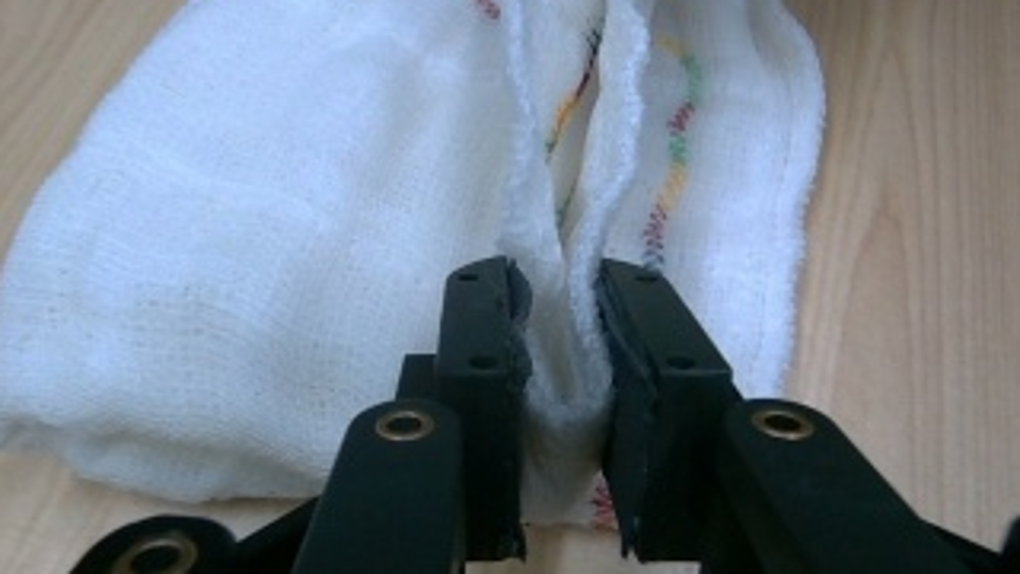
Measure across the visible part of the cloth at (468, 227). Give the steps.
Actual size ≈ 14.1 cm
Edges: (34, 203), (801, 246)
Size in the image = sqrt((801 - 34)^2 + (246 - 203)^2) = 768 px
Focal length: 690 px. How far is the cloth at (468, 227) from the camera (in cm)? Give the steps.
Distance = focal length * actual size / size in the image = 690 * 14.1 / 768 = 12.7 cm
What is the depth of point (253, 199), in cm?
10.6
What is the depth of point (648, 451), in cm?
7.8
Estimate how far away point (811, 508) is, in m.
0.060
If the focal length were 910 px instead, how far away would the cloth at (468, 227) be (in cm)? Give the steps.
Distance = focal length * actual size / size in the image = 910 * 14.1 / 768 = 16.7 cm
